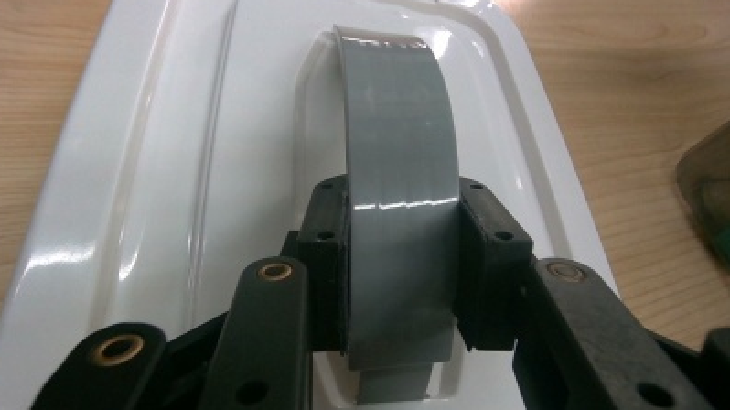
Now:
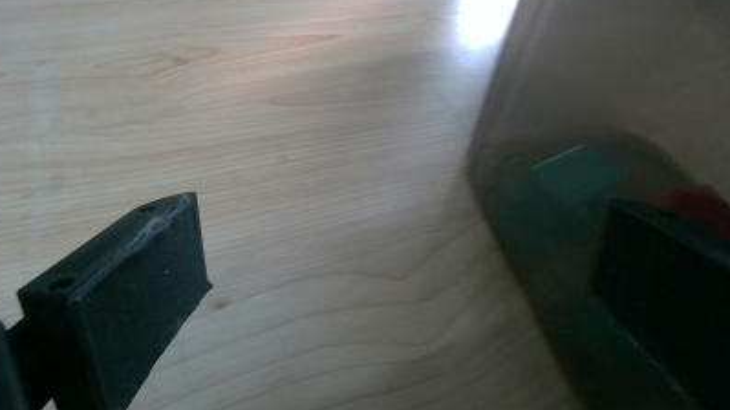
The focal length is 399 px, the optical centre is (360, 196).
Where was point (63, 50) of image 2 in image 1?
out of view
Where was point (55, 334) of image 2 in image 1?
on the gripper
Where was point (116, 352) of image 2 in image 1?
on the gripper
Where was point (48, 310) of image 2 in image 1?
on the gripper
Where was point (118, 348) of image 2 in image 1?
on the gripper
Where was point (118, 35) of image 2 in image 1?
out of view
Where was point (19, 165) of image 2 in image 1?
out of view
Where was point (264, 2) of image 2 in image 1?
out of view
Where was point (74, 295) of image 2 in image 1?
on the gripper
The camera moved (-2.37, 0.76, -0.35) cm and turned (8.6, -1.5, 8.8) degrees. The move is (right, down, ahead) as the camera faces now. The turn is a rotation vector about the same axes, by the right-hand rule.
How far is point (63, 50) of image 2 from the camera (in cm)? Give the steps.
Match in image 1: out of view, so can't triangulate
Depth ≈ 20.7 cm
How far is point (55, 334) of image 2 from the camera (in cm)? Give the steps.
Match in image 1: it moves with the camera, so can't triangulate
Depth ≈ 5.5 cm
